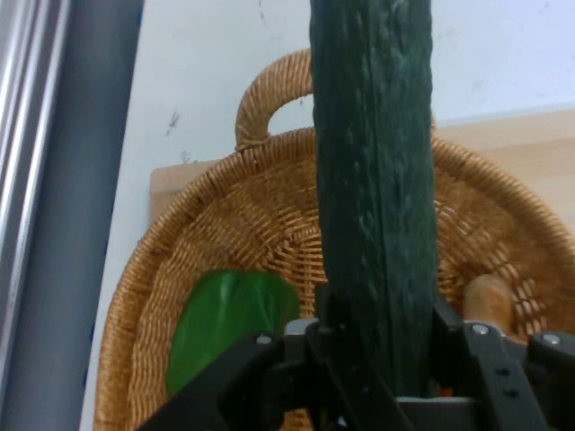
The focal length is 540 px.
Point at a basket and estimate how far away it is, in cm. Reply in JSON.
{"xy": [246, 215], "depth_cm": 34.6}
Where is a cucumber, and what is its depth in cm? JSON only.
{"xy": [370, 44], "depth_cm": 13.6}
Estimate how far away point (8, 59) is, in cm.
43.2
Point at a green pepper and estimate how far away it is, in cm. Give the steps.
Location: (232, 304)
Edge pixels: (172, 344), (284, 281)
Size in pixels = sqrt((284 - 172)^2 + (344 - 281)^2) = 129 px
Real size: about 7.8 cm
Depth = focal length * real size / size in pixels = 540 * 7.8 / 129 = 32.7 cm
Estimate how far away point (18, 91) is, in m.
0.426
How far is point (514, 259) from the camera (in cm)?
30.5
